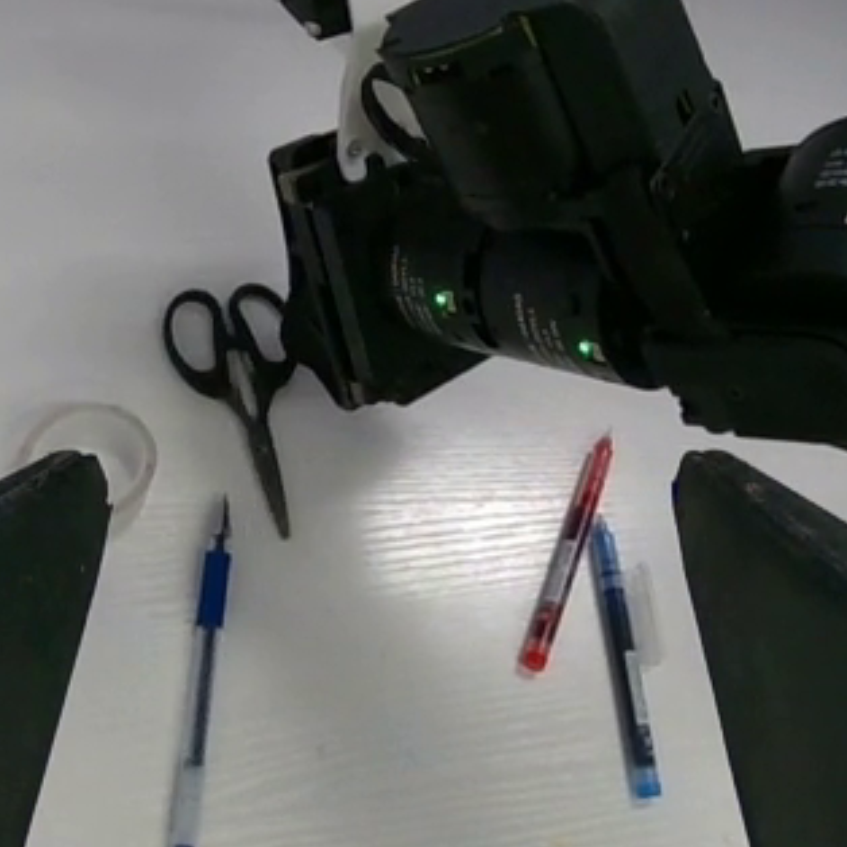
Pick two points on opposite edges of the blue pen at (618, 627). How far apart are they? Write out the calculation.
Actual span ≈ 11.6 cm
Edge pixels: (600, 518), (647, 798)
Span in pixels = √((647 − 600)² + (798 − 518)²) = 284 px
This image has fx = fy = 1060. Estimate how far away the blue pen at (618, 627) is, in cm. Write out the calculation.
Depth = focal length × actual span ÷ span in pixels = 1060 × 11.6 ÷ 284 = 43.3 cm
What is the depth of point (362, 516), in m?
0.441
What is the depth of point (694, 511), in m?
0.143
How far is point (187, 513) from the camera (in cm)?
41.8
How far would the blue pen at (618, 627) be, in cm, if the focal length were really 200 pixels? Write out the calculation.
Depth = focal length × actual span ÷ span in pixels = 200 × 11.6 ÷ 284 = 8.2 cm
